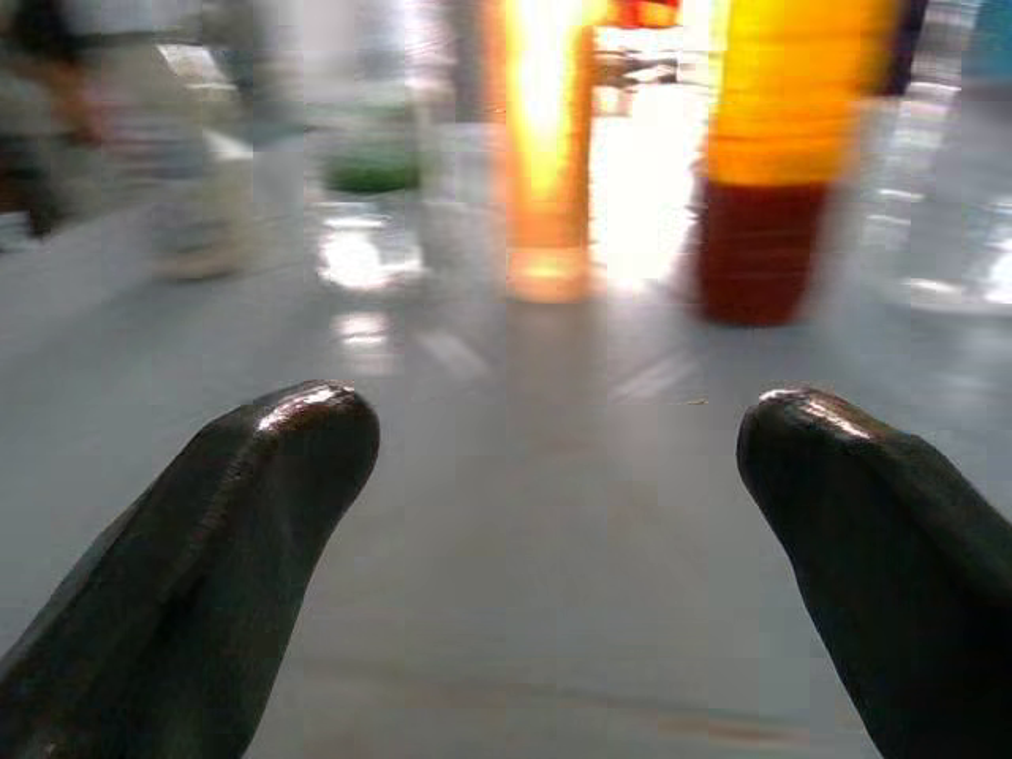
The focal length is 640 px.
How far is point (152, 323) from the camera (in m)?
0.319
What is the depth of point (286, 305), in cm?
32.8
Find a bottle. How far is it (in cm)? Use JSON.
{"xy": [802, 59], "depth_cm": 23.7}
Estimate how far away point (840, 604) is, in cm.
8.0
